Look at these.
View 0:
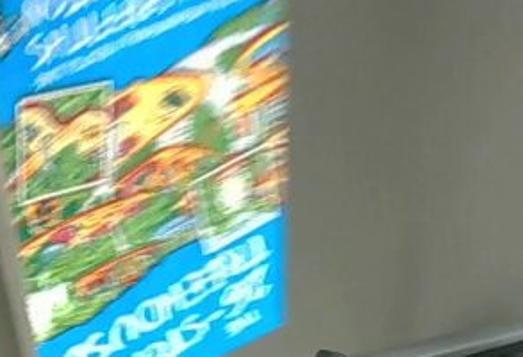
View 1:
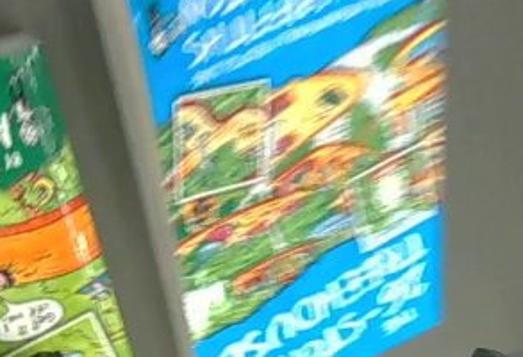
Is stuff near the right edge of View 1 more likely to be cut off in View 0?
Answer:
no
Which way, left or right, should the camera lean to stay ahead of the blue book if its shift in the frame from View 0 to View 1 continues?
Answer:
right
